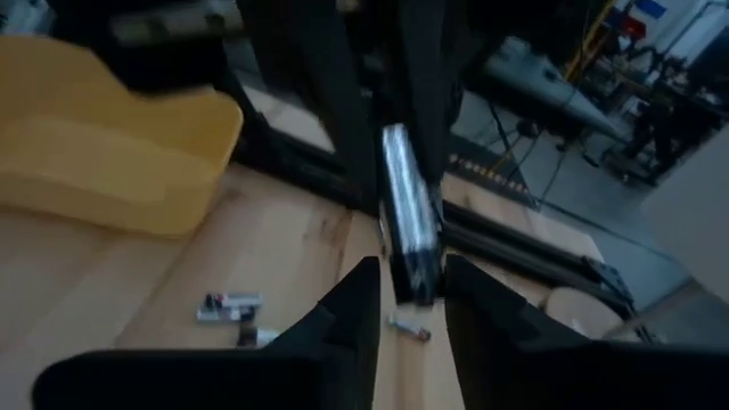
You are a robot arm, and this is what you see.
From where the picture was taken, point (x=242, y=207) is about 0.381 m away.
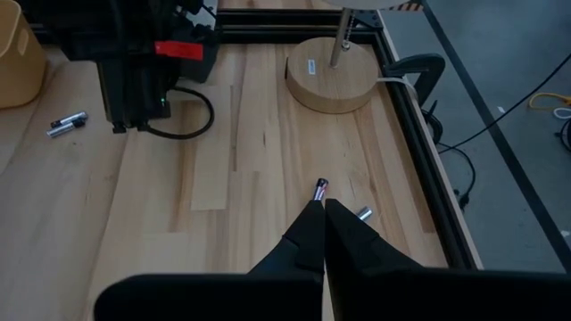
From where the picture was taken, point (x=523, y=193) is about 1.339 m away.
